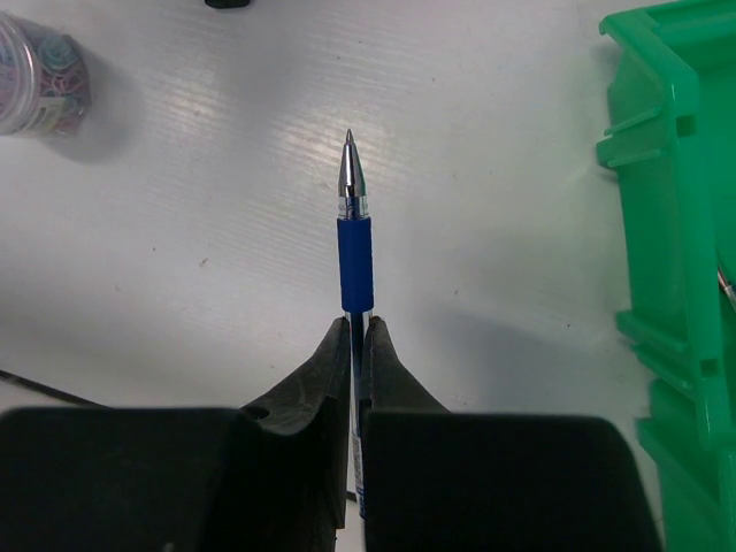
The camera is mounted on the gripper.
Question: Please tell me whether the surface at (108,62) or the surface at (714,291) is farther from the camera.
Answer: the surface at (108,62)

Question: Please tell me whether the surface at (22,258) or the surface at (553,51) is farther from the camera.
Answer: the surface at (22,258)

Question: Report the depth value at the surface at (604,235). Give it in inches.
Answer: ~9.3 in

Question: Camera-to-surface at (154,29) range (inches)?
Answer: ~9.6 in

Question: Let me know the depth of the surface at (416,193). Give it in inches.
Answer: ~9.6 in

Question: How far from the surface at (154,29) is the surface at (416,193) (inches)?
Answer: ~6.7 in

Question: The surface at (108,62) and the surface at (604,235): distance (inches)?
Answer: ~11.3 in

